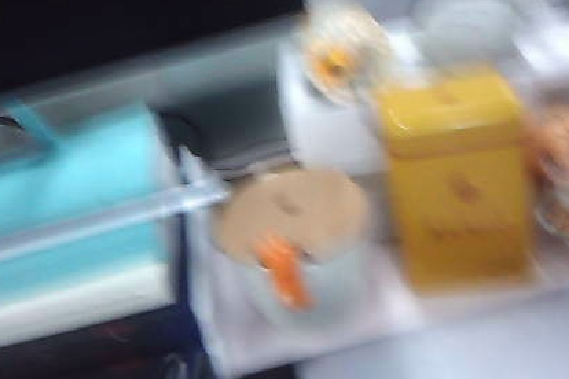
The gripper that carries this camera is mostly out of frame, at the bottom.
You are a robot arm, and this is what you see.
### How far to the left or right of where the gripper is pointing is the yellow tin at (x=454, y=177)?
The lateral offset of the yellow tin at (x=454, y=177) from the gripper fingertips is 12.9 centimetres right.

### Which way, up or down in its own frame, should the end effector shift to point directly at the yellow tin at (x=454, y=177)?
In the tool frame, the vertical direction toward the yellow tin at (x=454, y=177) is down.

